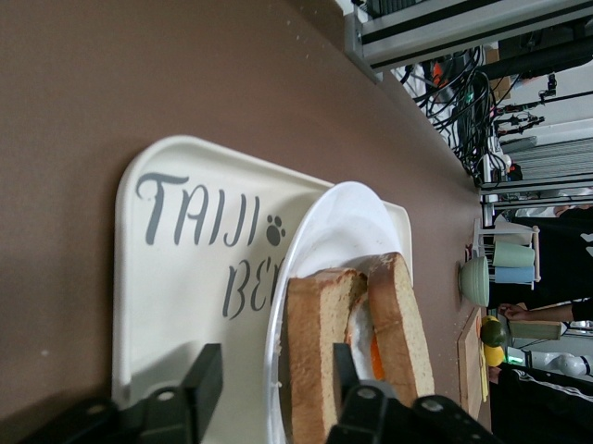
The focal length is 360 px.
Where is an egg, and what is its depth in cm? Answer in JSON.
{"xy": [361, 338], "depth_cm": 24.7}
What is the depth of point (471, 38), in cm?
32.2
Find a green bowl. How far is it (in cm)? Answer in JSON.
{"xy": [474, 286], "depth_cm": 81.8}
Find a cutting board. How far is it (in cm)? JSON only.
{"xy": [473, 365], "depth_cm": 87.4}
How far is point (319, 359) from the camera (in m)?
0.18
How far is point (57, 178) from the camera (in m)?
0.12
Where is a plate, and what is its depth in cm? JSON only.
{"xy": [346, 227], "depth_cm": 27.2}
